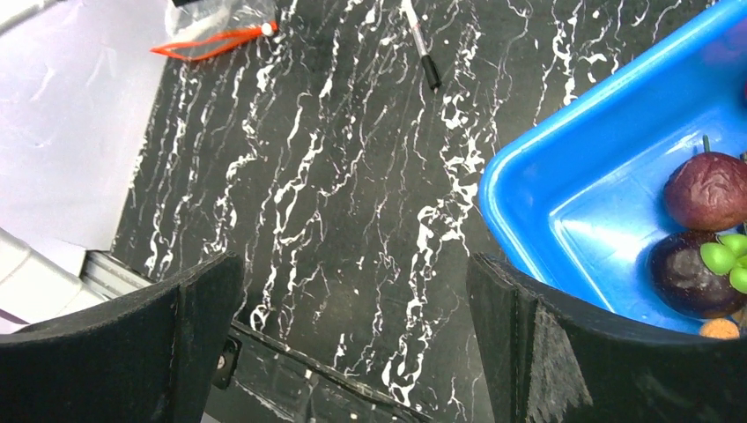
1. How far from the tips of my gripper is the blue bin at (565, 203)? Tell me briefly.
I'd put it at 28.8 centimetres.
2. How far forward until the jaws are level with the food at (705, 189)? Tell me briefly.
About 10.4 centimetres.
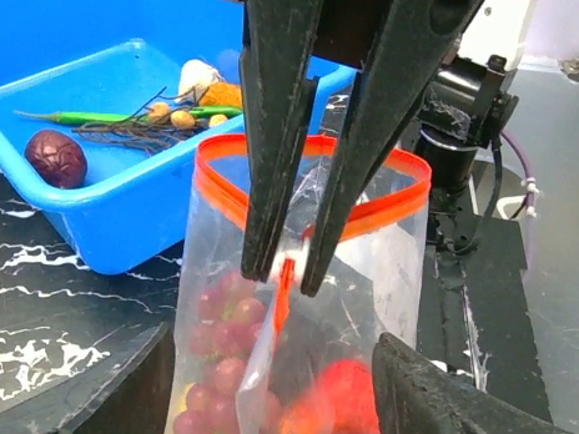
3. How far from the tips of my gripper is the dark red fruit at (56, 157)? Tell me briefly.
I'd put it at 41.3 centimetres.
